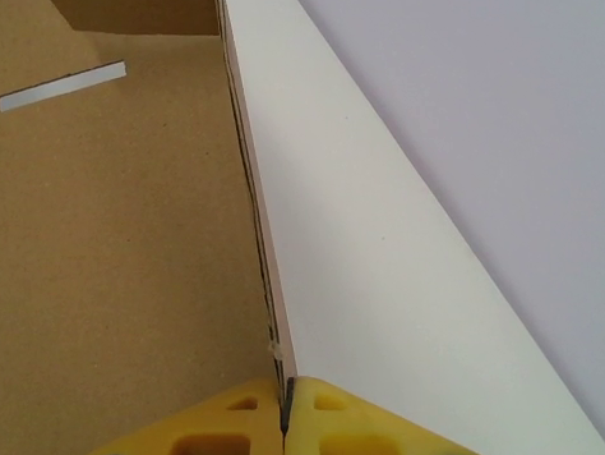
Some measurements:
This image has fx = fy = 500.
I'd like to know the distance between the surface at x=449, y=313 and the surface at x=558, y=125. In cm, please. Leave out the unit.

18

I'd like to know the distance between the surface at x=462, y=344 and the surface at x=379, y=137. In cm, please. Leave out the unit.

21

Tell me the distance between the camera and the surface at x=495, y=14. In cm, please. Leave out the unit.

42

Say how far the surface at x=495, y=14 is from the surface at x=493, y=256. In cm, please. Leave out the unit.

22

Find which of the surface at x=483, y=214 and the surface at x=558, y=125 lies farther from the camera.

surface at x=483, y=214

